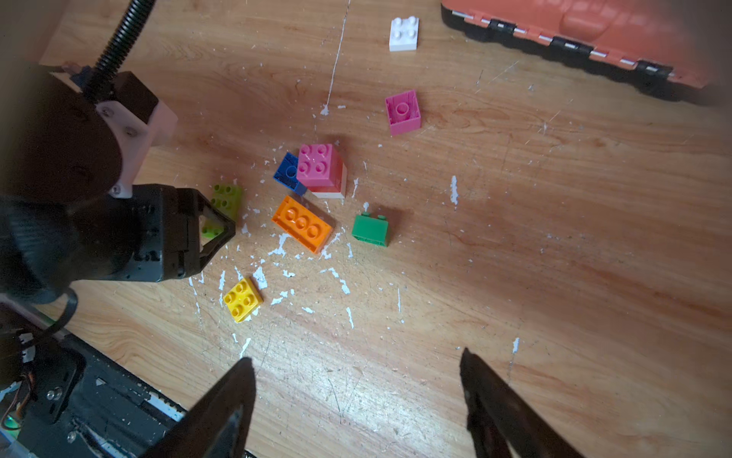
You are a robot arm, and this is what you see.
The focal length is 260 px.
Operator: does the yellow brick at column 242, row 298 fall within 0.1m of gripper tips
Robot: no
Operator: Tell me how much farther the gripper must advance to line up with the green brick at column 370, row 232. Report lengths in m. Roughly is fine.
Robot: approximately 0.15m
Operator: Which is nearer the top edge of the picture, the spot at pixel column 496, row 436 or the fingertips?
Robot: the fingertips
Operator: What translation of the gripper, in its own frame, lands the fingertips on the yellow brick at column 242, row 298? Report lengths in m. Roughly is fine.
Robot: 0.13m left, 0.10m down and 0.15m forward
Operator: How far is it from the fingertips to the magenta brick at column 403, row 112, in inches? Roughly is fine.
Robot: approximately 10in
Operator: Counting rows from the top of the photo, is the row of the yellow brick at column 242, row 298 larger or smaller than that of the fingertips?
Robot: smaller
